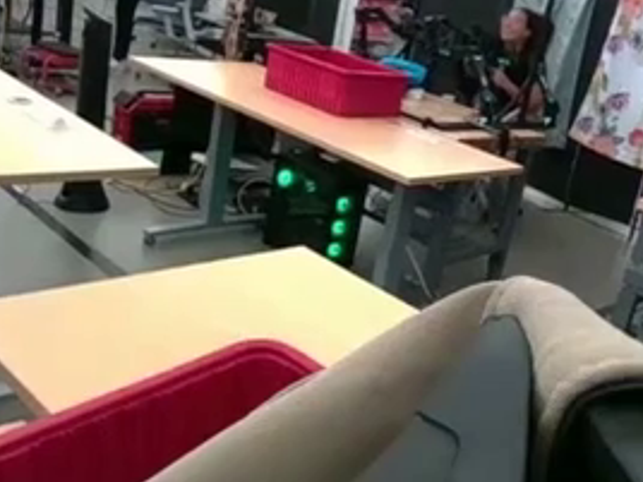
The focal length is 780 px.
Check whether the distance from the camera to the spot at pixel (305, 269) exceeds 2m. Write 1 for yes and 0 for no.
0

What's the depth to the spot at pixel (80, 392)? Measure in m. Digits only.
1.116

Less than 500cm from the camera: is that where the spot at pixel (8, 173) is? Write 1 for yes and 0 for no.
1

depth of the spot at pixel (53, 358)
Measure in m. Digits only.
1.187

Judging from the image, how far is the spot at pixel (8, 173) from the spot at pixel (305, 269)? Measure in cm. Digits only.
99.4

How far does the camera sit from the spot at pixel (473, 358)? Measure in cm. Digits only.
8.7

